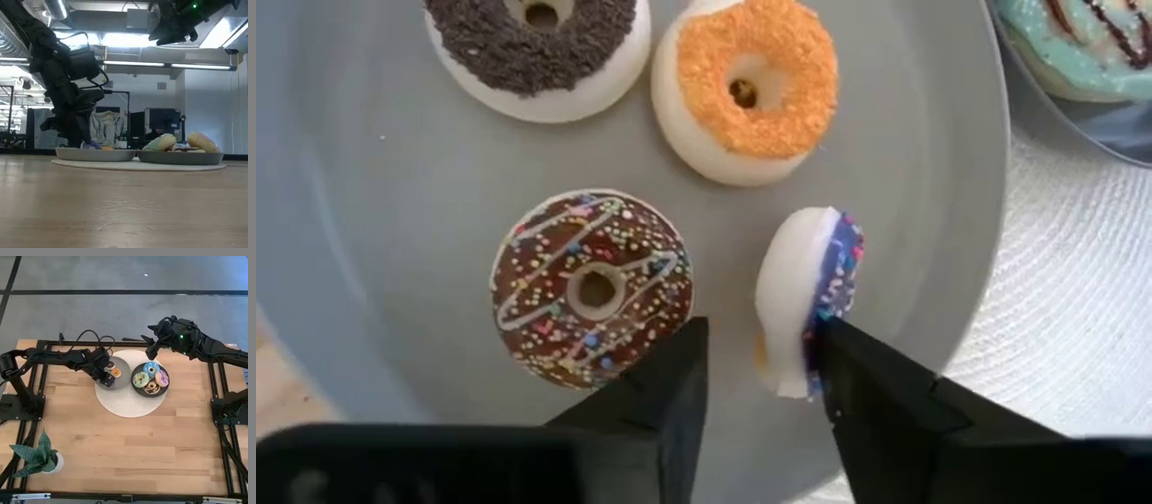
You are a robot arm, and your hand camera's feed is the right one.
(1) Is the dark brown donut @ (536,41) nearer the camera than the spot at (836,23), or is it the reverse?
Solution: the dark brown donut @ (536,41)
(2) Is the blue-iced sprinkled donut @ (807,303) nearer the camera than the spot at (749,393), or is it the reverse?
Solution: the blue-iced sprinkled donut @ (807,303)
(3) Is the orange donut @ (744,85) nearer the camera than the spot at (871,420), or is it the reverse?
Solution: the spot at (871,420)
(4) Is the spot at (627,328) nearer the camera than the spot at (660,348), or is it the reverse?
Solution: the spot at (660,348)
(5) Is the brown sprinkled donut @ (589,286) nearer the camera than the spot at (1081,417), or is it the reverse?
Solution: the brown sprinkled donut @ (589,286)
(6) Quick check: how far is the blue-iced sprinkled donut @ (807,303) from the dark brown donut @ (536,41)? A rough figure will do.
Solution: 0.08 m
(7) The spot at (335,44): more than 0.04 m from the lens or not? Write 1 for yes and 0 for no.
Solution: 1
